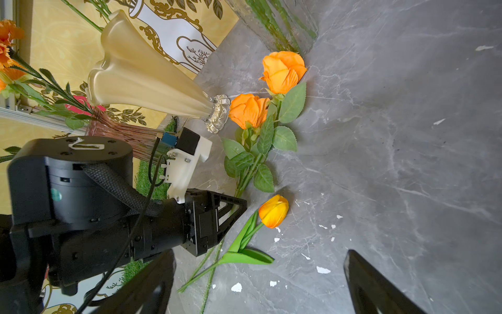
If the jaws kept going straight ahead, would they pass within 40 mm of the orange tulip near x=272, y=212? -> No.
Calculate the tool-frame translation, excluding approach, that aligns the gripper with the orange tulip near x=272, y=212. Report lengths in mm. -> Shift 20 mm right and 80 mm down.
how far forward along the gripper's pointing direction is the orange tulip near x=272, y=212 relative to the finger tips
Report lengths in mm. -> The orange tulip near x=272, y=212 is 120 mm ahead.
